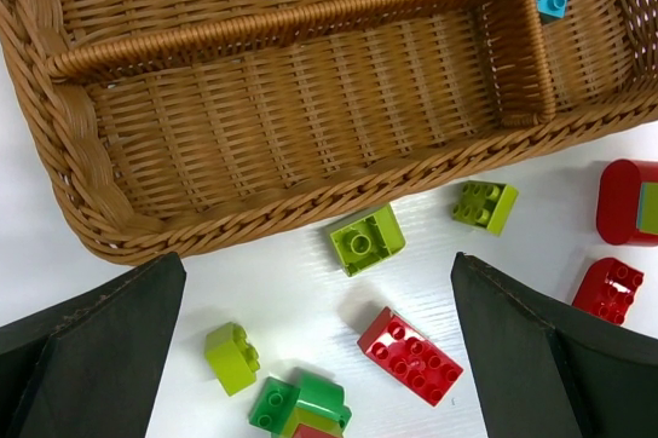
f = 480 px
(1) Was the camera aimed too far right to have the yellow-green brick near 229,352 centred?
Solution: yes
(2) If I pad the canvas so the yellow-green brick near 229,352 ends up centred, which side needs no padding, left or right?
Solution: right
